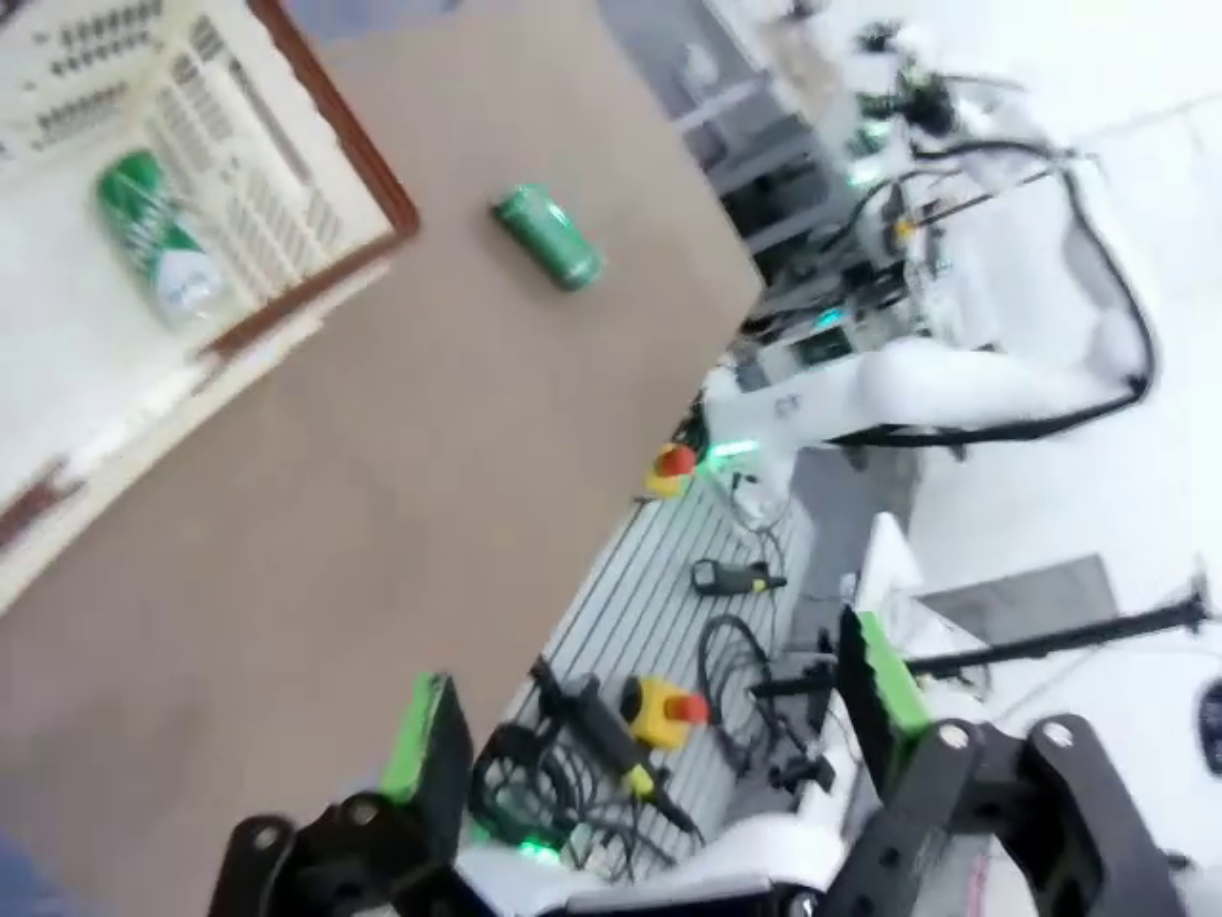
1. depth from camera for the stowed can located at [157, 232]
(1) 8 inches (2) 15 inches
2
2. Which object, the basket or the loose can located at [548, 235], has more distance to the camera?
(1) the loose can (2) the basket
1
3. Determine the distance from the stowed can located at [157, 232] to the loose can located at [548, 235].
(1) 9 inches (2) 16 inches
2
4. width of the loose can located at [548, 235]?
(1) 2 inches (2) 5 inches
1
